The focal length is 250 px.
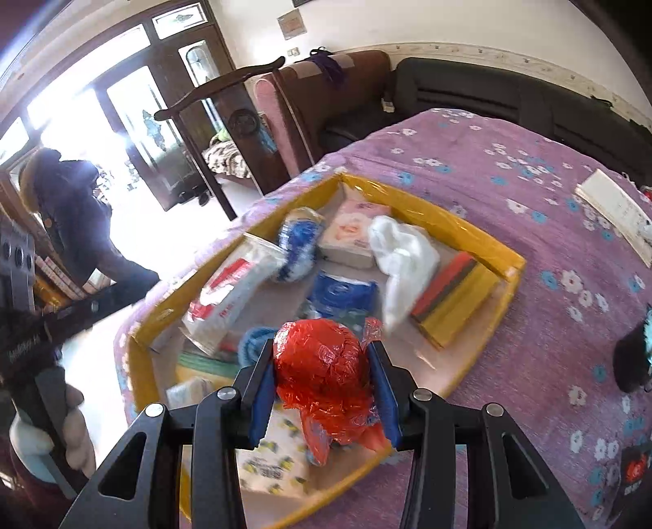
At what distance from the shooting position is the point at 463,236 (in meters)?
0.20

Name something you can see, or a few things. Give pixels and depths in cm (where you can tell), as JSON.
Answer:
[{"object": "blue knitted cloth", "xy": [254, 341]}, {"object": "yellow tray", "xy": [480, 240], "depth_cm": 18.3}, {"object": "crumpled red plastic bag", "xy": [322, 366], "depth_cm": 9.9}]

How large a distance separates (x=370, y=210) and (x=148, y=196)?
13.003ft

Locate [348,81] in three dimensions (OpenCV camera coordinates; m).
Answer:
(0.151, -1.160, 1.103)

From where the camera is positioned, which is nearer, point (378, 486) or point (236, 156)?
point (378, 486)

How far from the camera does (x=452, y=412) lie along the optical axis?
6.4 cm

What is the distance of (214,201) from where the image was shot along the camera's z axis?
86.70 inches

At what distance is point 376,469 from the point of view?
0.13 m

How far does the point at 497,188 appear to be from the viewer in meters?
0.27

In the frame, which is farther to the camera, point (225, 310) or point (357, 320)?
point (225, 310)

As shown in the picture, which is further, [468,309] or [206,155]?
[206,155]

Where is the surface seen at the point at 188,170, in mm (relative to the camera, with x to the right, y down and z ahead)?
(-1609, -1337, 2501)

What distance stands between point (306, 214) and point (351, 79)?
140.9 cm

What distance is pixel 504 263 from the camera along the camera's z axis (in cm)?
16.8

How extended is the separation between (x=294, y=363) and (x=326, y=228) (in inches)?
6.91

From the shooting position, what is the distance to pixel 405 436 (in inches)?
2.41

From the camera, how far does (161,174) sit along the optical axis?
2283 millimetres

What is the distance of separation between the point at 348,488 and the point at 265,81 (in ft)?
4.60
